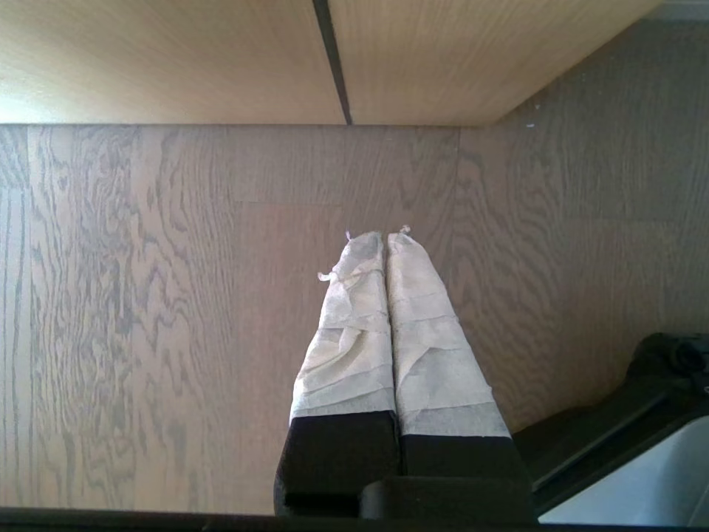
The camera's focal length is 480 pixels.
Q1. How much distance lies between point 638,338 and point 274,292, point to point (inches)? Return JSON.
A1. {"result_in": 17.3}

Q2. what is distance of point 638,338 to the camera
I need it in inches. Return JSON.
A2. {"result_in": 22.9}

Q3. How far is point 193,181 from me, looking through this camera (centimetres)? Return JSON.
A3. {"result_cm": 57.1}

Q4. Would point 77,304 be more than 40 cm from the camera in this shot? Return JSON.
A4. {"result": true}

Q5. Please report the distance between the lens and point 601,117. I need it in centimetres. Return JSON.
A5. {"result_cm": 55.5}

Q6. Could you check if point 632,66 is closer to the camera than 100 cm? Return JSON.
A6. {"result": true}

